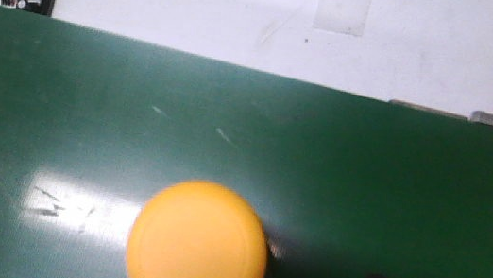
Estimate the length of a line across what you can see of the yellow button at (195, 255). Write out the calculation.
Real span ~ 3.7 cm
Edges: (127, 255), (265, 255)
Span in the image = 265 - 127 = 138 px
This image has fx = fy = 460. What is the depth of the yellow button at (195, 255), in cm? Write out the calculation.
Depth = focal length * real span / span in the image = 460 * 3.7 / 138 = 12.3 cm
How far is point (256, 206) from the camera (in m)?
0.20
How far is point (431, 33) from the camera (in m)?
0.27
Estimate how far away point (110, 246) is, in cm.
20.1
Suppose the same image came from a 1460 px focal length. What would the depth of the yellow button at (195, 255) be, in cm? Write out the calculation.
Depth = focal length * real span / span in the image = 1460 * 3.7 / 138 = 39.1 cm
